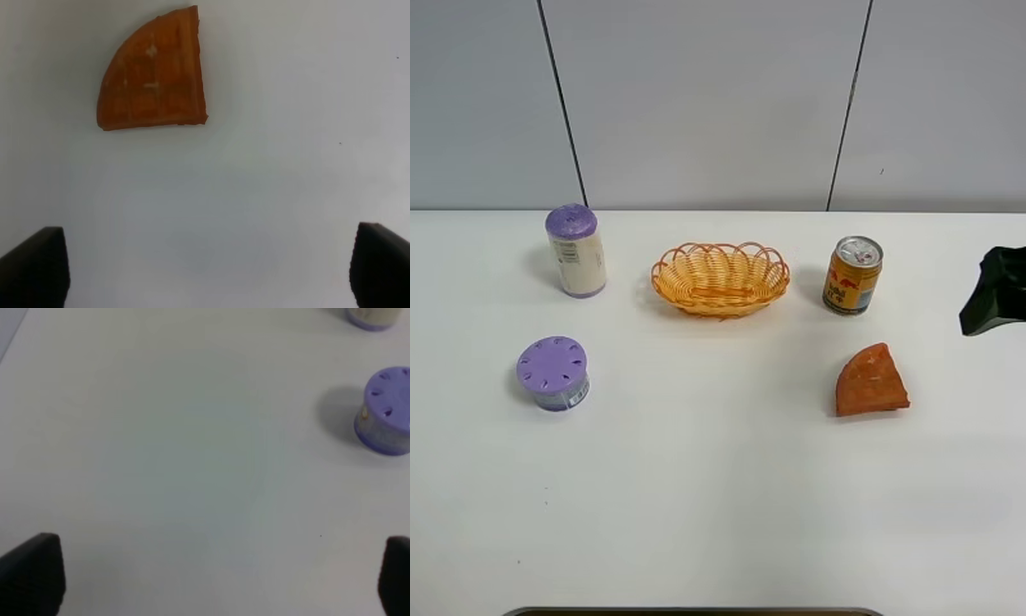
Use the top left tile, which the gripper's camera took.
[INFO] forward reach from the fingertips to the bakery at x=153, y=74: 18.6 cm.
[INFO] alignment offset from the tool axis to the bakery at x=153, y=74: 4.1 cm left; 2.1 cm up.
